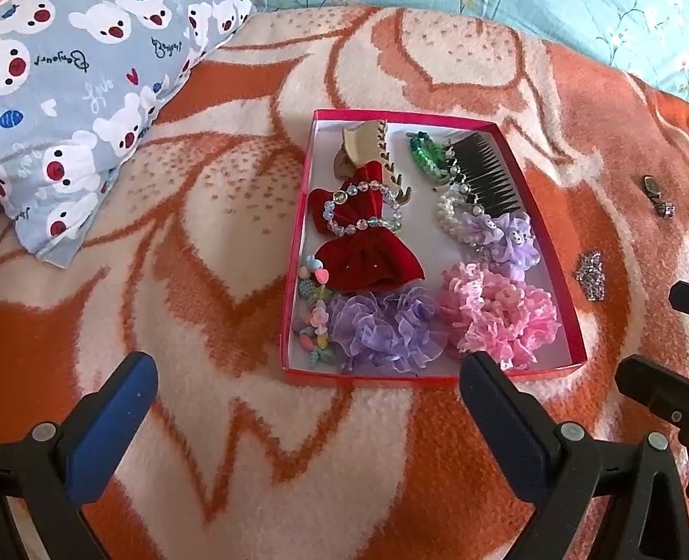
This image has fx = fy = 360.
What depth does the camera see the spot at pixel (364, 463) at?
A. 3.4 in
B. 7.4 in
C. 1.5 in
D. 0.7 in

B. 7.4 in

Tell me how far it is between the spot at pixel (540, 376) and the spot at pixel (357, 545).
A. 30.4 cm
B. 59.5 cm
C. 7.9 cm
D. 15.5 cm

D. 15.5 cm

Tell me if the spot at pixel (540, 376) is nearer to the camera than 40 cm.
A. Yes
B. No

A. Yes

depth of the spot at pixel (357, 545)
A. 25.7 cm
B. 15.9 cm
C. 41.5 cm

B. 15.9 cm

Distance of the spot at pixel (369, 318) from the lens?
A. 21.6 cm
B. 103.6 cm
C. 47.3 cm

A. 21.6 cm

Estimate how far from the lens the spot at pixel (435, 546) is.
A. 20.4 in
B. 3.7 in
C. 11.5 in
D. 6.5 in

D. 6.5 in

